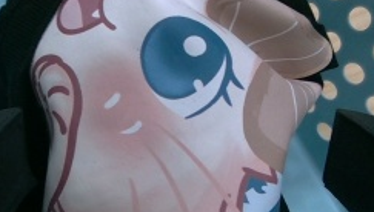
**Question:** How far away does the surface at 94,88 sit from the point where this was shot? Reply in plain English.
**Answer:** The surface at 94,88 is at a depth of 3.1 inches.

**Question:** Could you estimate how far the printed cloth at 168,153 is from the camera? Reply in plain English.
**Answer:** The camera is separated from the printed cloth at 168,153 by 3.0 inches.

**Question:** If I'm looking through this camera, how far away is the surface at 193,171? Reply in plain English.
**Answer:** The depth of the surface at 193,171 is 2.9 inches.

**Question:** Order the surface at 175,138 and the surface at 225,10 by distance to the camera: which is closest? Reply in plain English.
**Answer:** Of the surface at 175,138 and the surface at 225,10, the one in front from the camera's view is the surface at 175,138.

